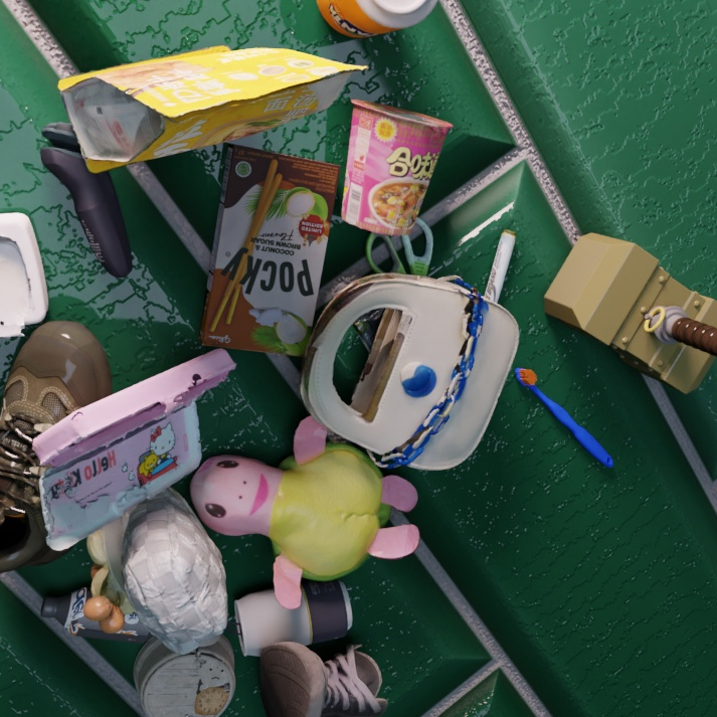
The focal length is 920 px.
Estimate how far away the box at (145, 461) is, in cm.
81.2
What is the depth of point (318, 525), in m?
0.884
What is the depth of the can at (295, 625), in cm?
96.6
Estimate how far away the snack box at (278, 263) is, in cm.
87.6
